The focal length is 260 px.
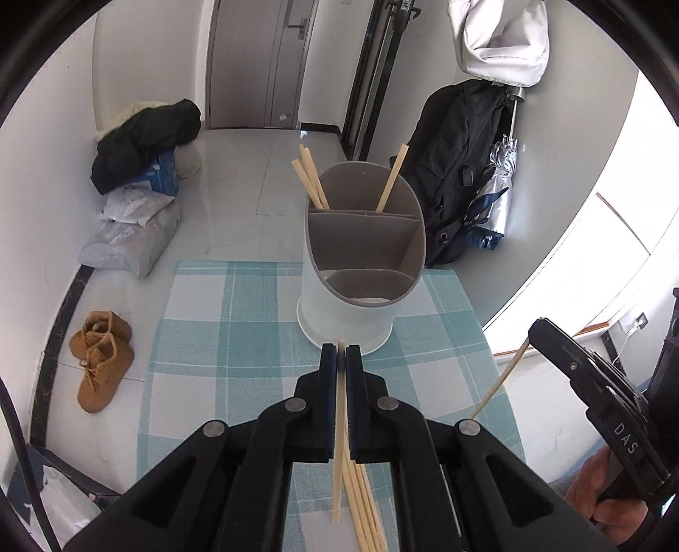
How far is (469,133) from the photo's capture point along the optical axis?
0.339 metres

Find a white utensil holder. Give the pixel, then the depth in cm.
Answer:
(346, 306), 21.1 cm

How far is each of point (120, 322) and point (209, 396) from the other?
0.632 metres

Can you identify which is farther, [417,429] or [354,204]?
[354,204]

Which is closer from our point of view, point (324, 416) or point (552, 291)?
point (324, 416)

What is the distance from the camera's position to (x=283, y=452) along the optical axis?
0.057 m

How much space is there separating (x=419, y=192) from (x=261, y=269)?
0.319 meters

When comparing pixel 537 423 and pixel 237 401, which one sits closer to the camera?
pixel 237 401

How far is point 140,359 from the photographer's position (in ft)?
1.928

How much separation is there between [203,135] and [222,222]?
139.2cm

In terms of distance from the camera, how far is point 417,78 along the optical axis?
66.1cm

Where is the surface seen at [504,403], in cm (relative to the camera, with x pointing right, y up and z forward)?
(21.7, -14.9, 27.0)

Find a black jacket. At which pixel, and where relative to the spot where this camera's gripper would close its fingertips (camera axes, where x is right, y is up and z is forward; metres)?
(144,140), offset (-0.706, 0.578, 0.509)

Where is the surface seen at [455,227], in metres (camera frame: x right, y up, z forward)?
(0.225, 0.120, 0.461)

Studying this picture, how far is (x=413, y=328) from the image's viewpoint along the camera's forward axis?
0.331m

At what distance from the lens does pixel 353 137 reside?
72.38 inches

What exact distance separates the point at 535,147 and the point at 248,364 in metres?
0.559

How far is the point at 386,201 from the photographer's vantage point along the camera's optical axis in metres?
0.244

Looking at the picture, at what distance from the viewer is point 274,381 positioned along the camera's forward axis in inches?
9.97

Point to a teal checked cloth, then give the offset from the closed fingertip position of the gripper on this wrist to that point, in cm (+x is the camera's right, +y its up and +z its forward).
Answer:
[221, 323], offset (-13.7, -0.4, 15.2)
